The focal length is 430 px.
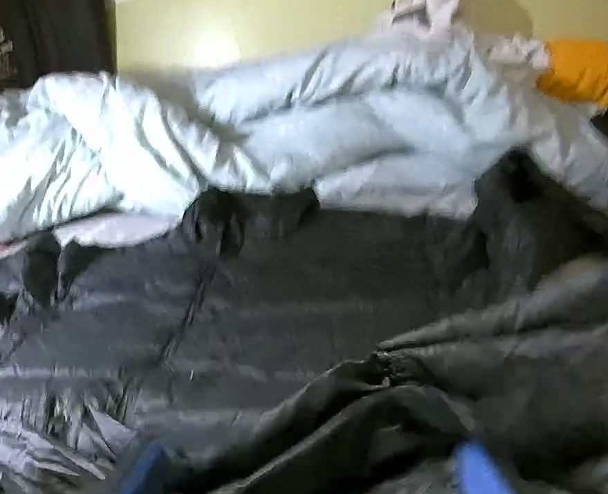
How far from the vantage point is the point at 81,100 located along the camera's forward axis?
0.712 metres

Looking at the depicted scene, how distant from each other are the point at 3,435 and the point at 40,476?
5.2 centimetres

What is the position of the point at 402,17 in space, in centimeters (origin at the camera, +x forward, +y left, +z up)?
(80.6, -20.3, 50.4)

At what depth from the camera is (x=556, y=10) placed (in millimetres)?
814

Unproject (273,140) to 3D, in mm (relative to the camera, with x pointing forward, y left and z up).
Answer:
(671, 49, 174)

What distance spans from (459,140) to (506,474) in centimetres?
60.3

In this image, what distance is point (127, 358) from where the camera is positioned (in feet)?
0.895

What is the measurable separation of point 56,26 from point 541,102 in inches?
47.32

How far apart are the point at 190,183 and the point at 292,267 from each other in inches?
12.00

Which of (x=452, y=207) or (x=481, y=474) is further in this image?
(x=452, y=207)

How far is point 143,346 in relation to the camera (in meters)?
0.287

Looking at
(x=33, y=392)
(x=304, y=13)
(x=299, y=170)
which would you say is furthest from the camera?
(x=304, y=13)

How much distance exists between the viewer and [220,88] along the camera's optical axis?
2.332 feet

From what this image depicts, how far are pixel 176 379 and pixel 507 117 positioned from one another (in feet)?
1.892

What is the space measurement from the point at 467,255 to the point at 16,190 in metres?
0.773

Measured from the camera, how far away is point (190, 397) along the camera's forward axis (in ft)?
0.738

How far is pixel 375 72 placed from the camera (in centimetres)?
62.1

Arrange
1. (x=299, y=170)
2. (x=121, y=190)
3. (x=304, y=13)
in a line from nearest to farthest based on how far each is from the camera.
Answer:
1. (x=299, y=170)
2. (x=121, y=190)
3. (x=304, y=13)

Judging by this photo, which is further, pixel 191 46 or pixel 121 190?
pixel 191 46

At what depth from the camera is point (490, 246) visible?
352 millimetres

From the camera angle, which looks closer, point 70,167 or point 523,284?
point 523,284

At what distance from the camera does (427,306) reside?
0.988 ft

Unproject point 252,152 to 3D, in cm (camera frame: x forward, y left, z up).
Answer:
(65.8, 8.1, 15.1)
